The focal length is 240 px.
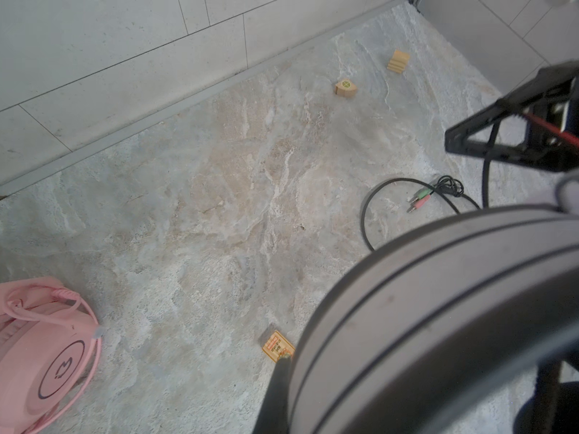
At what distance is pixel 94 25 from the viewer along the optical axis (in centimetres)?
30.9

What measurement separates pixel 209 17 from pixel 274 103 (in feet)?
0.476

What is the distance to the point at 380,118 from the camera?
0.460 metres

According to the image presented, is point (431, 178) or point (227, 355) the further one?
point (431, 178)

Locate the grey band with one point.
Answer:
(463, 300)

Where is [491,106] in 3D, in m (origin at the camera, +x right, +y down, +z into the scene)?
(0.164, -0.083, 0.200)

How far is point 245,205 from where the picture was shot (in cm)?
37.5

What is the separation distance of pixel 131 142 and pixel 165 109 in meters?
0.079

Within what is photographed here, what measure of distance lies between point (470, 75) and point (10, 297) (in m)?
0.790

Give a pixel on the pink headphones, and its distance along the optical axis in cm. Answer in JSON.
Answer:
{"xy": [24, 357], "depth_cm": 20.6}

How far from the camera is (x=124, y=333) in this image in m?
0.302

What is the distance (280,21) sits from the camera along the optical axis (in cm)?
46.5

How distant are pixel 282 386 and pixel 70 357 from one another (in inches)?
11.74

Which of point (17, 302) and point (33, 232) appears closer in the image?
point (17, 302)

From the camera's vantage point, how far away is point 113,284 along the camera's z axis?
0.320 meters

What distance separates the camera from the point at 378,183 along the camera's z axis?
413 mm

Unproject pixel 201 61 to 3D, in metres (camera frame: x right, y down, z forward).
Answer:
(-0.149, -0.244, 0.426)

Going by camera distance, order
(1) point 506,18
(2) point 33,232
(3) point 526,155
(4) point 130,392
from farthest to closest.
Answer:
1. (1) point 506,18
2. (2) point 33,232
3. (4) point 130,392
4. (3) point 526,155

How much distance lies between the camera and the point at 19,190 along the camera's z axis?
0.354 metres
